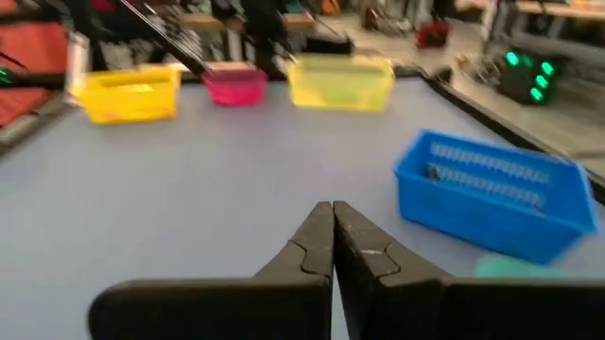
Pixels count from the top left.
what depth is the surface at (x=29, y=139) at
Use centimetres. 46
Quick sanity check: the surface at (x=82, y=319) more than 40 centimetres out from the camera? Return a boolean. false
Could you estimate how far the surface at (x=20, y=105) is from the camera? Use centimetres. 235
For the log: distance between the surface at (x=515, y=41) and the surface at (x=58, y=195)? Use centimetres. 401
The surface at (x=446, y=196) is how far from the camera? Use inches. 10
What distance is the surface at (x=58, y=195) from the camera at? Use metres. 0.34
